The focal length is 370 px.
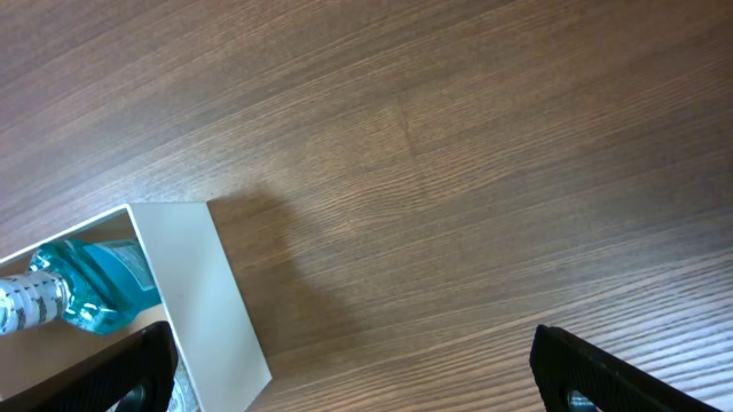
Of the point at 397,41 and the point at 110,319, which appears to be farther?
the point at 397,41

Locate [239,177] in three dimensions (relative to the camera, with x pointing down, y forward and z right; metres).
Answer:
(-0.026, 0.360, -0.120)

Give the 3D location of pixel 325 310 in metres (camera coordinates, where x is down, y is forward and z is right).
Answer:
(0.100, 0.349, -0.035)

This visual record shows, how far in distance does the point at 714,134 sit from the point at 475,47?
0.204 meters

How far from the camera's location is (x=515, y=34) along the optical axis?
0.321 meters

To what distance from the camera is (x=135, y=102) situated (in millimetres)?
376

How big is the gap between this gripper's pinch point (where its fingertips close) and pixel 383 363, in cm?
27.2

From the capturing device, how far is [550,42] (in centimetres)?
31.7

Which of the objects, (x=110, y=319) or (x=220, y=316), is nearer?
(x=110, y=319)

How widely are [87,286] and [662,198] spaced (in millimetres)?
436

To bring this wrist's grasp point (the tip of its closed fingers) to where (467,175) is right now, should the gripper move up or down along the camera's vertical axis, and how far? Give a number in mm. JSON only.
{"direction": "up", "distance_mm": 60}

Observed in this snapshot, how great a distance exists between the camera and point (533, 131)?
1.048 feet

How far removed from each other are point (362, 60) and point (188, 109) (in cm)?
17.9

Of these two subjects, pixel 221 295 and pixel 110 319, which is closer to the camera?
pixel 110 319

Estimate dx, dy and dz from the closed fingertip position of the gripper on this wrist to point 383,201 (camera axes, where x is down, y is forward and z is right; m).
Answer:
(-0.037, 0.245, 0.018)

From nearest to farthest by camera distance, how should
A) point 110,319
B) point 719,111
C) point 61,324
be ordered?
point 110,319 → point 719,111 → point 61,324

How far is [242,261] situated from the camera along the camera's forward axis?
0.361 meters

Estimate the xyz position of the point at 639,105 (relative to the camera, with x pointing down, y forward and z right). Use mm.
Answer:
(-82, 307, 230)

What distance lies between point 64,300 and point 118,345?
206 mm

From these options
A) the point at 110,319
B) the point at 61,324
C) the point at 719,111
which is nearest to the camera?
the point at 110,319

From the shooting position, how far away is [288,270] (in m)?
0.354

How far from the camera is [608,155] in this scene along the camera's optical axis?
1.019 ft

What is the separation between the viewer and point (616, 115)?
0.309m

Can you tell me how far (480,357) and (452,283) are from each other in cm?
7.0

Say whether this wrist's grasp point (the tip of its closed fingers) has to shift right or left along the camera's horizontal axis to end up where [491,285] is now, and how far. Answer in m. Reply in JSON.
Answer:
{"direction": "right", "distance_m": 0.113}

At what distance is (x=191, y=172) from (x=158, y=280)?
0.137 m

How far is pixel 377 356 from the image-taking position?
13.48 inches
